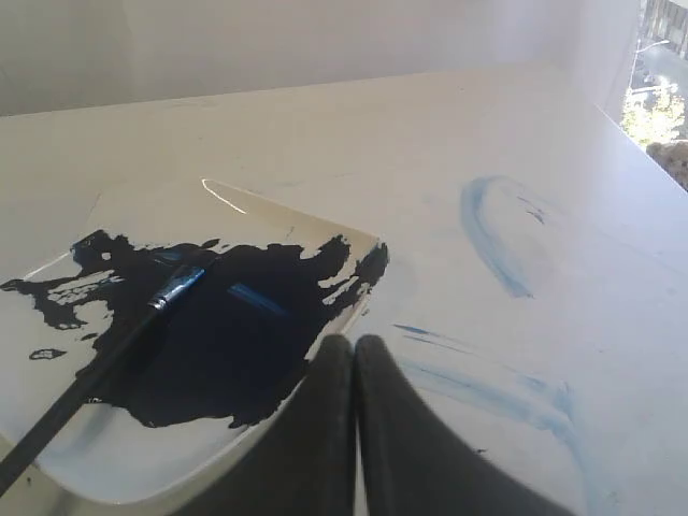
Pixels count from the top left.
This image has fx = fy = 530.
(1) For the surface at (x=80, y=116) and the brush at (x=101, y=359), whose distance to the camera is larger?
Solution: the surface at (x=80, y=116)
(2) What's the distance from my viewpoint to the plate at (x=140, y=478) (metres)?
Solution: about 0.270 metres
(3) Along the viewing direction, how far away is the surface at (x=264, y=412) (metres)?
Solution: about 0.295 metres
(4) Distance of the surface at (x=612, y=38) from camera < 1.7 metres? True or false?
Solution: true
(5) is the surface at (x=632, y=263) closer than 0.5 metres to the camera
True or false?
Solution: true
(6) what is distance of the surface at (x=138, y=188) to the camera
Measure in metres.
Solution: about 0.528 metres
(7) depth from camera for the surface at (x=525, y=88)
Measure in metres.
Solution: about 0.630 metres
(8) distance from camera to the surface at (x=474, y=145) (metres)?
Solution: about 0.529 metres
